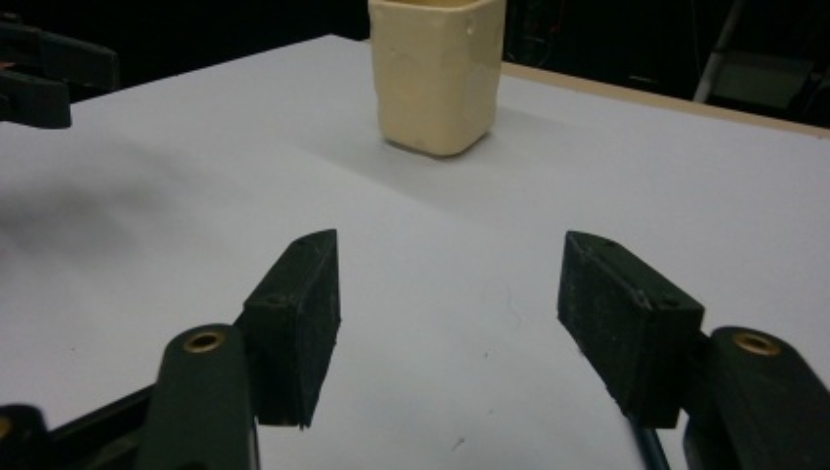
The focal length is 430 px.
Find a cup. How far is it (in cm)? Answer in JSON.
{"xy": [437, 73], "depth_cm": 28.7}
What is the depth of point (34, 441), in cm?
5.5
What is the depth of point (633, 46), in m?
1.56
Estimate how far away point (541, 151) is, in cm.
34.0
